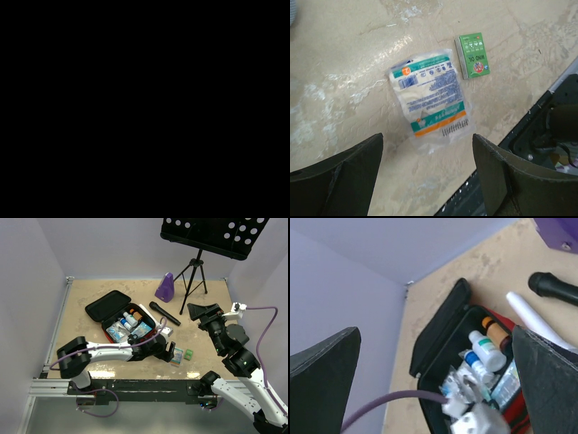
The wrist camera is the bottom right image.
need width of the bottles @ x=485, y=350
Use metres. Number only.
0.040

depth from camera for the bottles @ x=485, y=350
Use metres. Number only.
0.564

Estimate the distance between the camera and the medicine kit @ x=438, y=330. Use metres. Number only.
0.651

